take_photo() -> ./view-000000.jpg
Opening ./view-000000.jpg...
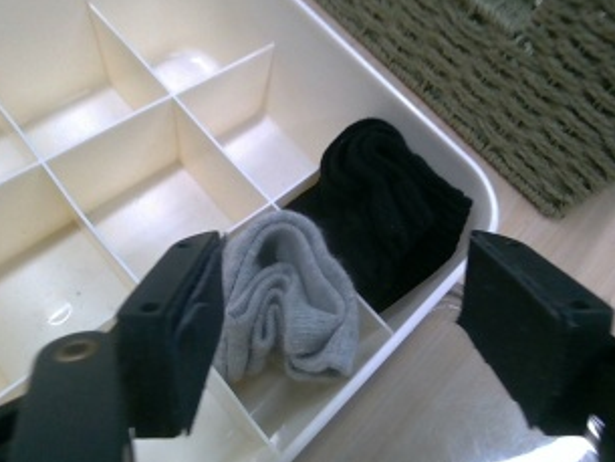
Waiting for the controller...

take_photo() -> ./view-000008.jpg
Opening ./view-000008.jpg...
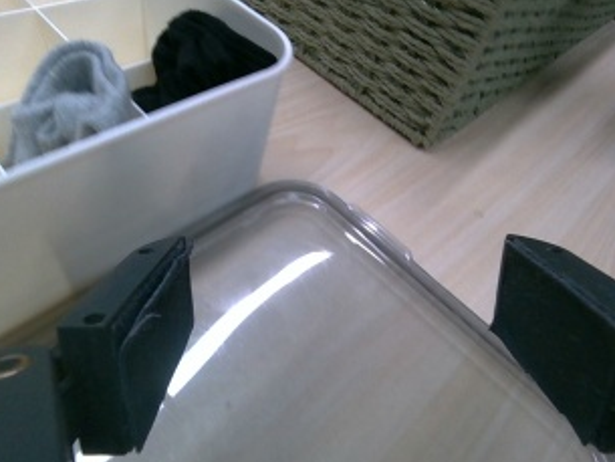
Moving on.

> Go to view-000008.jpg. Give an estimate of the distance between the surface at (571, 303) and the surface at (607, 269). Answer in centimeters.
21.2cm.
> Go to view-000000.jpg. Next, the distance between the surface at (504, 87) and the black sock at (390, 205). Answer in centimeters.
13.2cm.
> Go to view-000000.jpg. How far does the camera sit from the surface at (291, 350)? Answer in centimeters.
12.8cm.
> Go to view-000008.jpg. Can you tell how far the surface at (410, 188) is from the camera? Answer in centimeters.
25.6cm.
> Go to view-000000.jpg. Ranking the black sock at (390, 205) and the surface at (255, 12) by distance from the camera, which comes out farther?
The surface at (255, 12).
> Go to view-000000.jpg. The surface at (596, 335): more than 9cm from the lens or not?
Nope.
